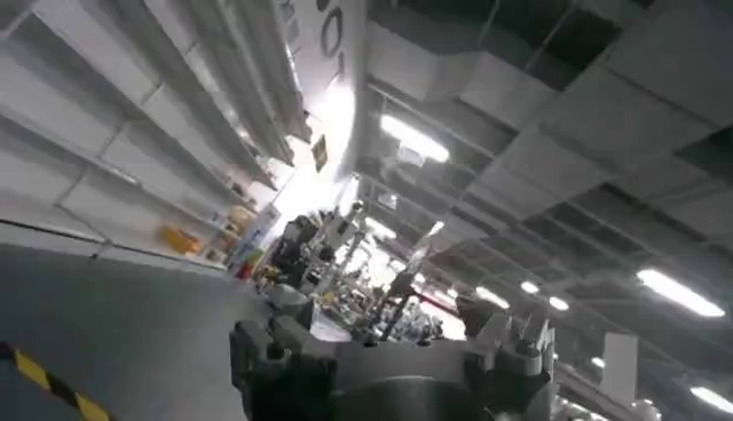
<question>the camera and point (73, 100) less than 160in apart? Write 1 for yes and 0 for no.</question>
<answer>1</answer>
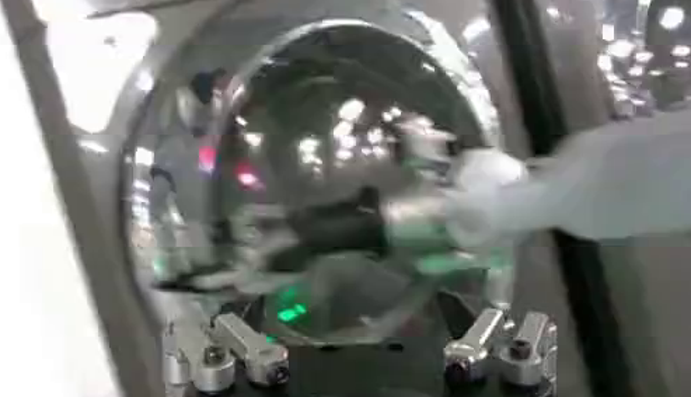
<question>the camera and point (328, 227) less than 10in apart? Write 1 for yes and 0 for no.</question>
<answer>0</answer>
